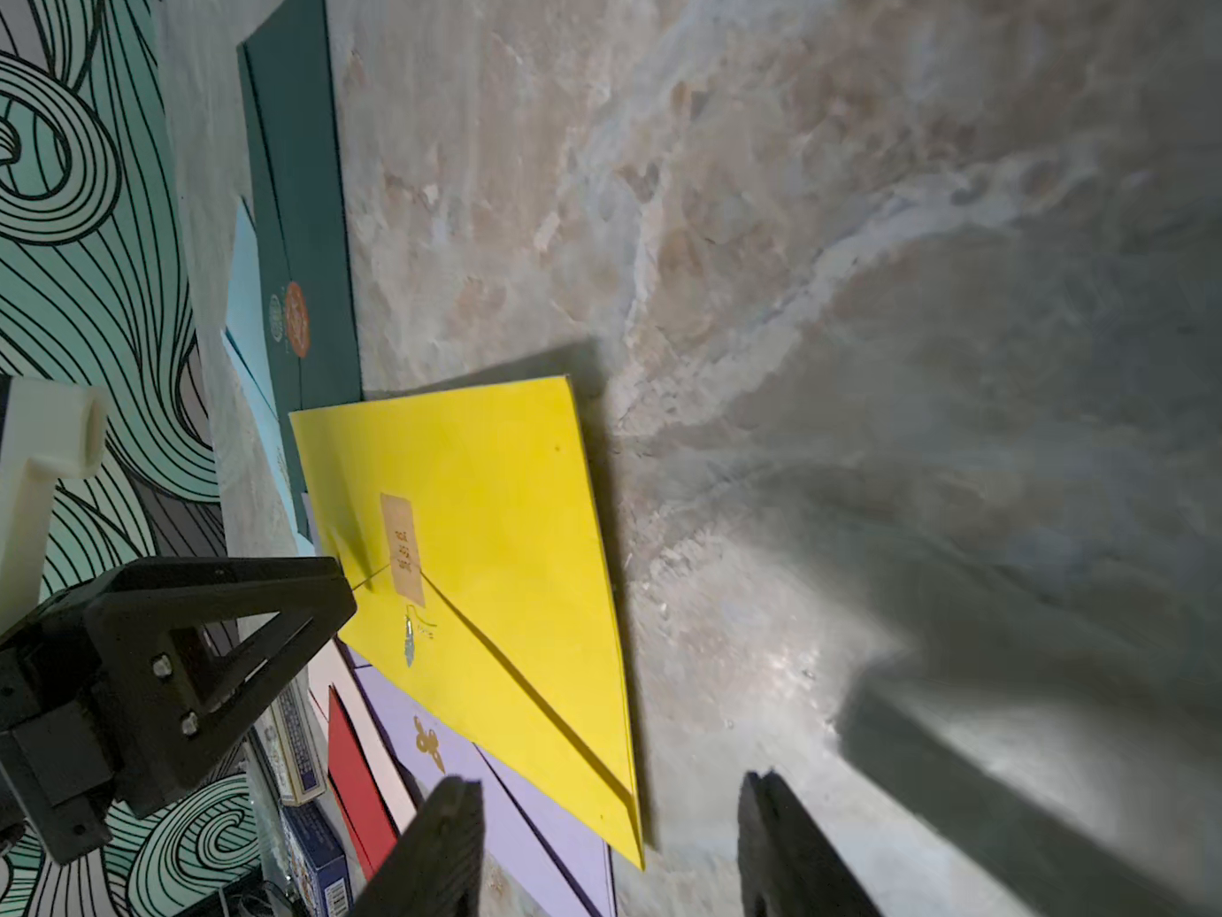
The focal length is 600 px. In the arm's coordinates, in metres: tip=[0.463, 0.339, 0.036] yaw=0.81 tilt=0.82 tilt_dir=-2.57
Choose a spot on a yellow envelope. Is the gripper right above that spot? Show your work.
Yellow envelope: pixel (449, 481)
Going straight down, the gripper lands at: (711, 717)
Offset right in the image ~ -0.100 m
Offset up in the image ~ 0.019 m
Image right, in the arm's axes = (cos(yaw), sin(yaw)) = (cos(0.81), sin(0.81)) = (0.689, 0.724)
Image up, in the arm's axes = (-sin(yaw), cos(yaw)) = (-0.724, 0.689)
Move = offset right * image right + offset up * image up = -0.100 * (0.689, 0.724) + 0.019 * (-0.724, 0.689) = (-0.083, -0.059) m
Goal = tip + move = (0.463, 0.339) + (-0.083, -0.059) = (0.380, 0.280) m
Distance to move = sqrt((-0.083)**2 + (-0.059)**2) = 0.102 m
Lined up (within 0.02 m)? 0.102 >= 0.02, so no
